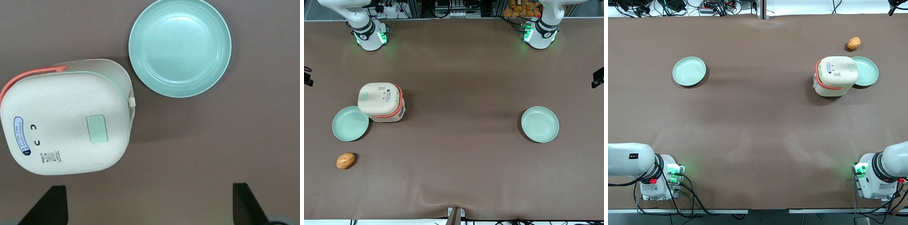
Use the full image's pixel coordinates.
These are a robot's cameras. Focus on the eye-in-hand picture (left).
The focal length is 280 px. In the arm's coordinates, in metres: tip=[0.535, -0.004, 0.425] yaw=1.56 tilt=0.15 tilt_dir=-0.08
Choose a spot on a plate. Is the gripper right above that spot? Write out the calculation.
Plate: at (181, 45)
Spot straight below the gripper: (168, 53)
Offset right in the image ≈ 0.027 m
Offset up in the image ≈ 0.016 m
Image right, in the arm's axes = (cos(yaw), sin(yaw)) = (cos(1.56), sin(1.56)) = (0.011, 1.000)
Image up, in the arm's axes = (-sin(yaw), cos(yaw)) = (-1.000, 0.011)
Move = offset right * image right + offset up * image up = 0.027 * (0.011, 1.000) + 0.016 * (-1.000, 0.011) = (-0.016, 0.027) m
Goal = tip + move = (0.535, -0.004) + (-0.016, 0.027) = (0.519, 0.023) m
Length of the move = sqrt((-0.016)^2 + 0.027^2) = 0.031 m
Lined up (within 0.02 m)? 0.031 >= 0.02, so no
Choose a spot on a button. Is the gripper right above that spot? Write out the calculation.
Button: at (97, 128)
Spot straight below the gripper: (168, 53)
Offset right in the image ≈ -0.103 m
Offset up in the image ≈ -0.081 m
Image right, in the arm's axes = (cos(yaw), sin(yaw)) = (cos(1.56), sin(1.56)) = (0.011, 1.000)
Image up, in the arm's axes = (-sin(yaw), cos(yaw)) = (-1.000, 0.011)
Move = offset right * image right + offset up * image up = -0.103 * (0.011, 1.000) + (-0.081) * (-1.000, 0.011) = (0.080, -0.104) m
Goal = tip + move = (0.535, -0.004) + (0.080, -0.104) = (0.615, -0.108) m
Length of the move = sqrt(0.080^2 + (-0.104)^2) = 0.131 m
Lined up (within 0.02 m)? 0.131 >= 0.02, so no
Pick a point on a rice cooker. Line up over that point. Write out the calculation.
Rice cooker: at (65, 121)
Spot straight below the gripper: (168, 53)
Offset right in the image ≈ -0.148 m
Offset up in the image ≈ -0.069 m
Image right, in the arm's axes = (cos(yaw), sin(yaw)) = (cos(1.56), sin(1.56)) = (0.011, 1.000)
Image up, in the arm's axes = (-sin(yaw), cos(yaw)) = (-1.000, 0.011)
Move = offset right * image right + offset up * image up = -0.148 * (0.011, 1.000) + (-0.069) * (-1.000, 0.011) = (0.067, -0.149) m
Goal = tip + move = (0.535, -0.004) + (0.067, -0.149) = (0.602, -0.153) m
Length of the move = sqrt(0.067^2 + (-0.149)^2) = 0.163 m
Lined up already (within 0.02 m)? 0.163 >= 0.02, so no
